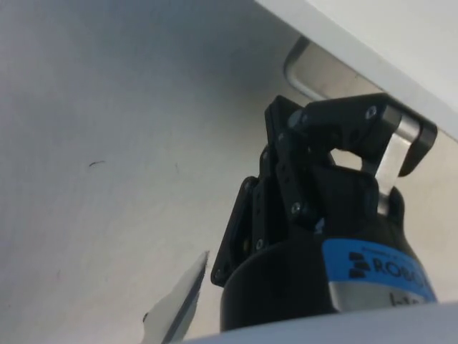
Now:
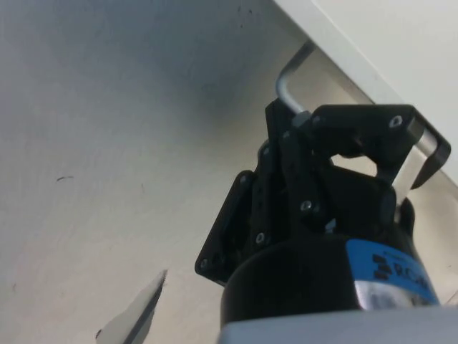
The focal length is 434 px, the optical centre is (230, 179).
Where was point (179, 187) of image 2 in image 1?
[214, 165]
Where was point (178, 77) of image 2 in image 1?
[203, 46]
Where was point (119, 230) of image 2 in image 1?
[156, 213]
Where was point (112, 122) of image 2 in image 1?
[139, 102]
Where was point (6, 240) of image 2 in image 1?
[46, 229]
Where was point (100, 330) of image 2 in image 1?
[147, 314]
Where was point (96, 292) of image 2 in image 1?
[140, 276]
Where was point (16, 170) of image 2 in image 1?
[48, 158]
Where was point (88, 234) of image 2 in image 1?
[125, 219]
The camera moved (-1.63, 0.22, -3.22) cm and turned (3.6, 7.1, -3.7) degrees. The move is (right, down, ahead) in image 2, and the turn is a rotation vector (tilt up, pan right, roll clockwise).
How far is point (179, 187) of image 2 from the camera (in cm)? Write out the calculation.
In image 1: (214, 165)
Lens distortion: small
Without the rotation = (214, 165) rotated by (-3.6, -7.1, 3.7) degrees = (160, 190)
Parallax in x = 160 − 179 = -19 px
Pixels from centre = 160 − 230 = -70 px
Depth = (focal length × move right − pixels from centre × move ahead) / parallax = (434 × (-1.63) − (-70) × (-3.22)) / (-19) = (-707.42 − 225.4) / (-19) = -932.82 / (-19) = 49.1 cm
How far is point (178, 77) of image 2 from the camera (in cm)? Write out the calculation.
In image 1: (203, 46)
Lens distortion: small
Without the rotation = (203, 46) rotated by (-3.6, -7.1, 3.7) degrees = (157, 70)
Parallax in x = 157 − 178 = -21 px
Pixels from centre = 157 − 230 = -73 px
Depth = (focal length × move right − pixels from centre × move ahead) / parallax = (434 × (-1.63) − (-73) × (-3.22)) / (-21) = (-707.42 − 235.06) / (-21) = -942.48 / (-21) = 44.9 cm
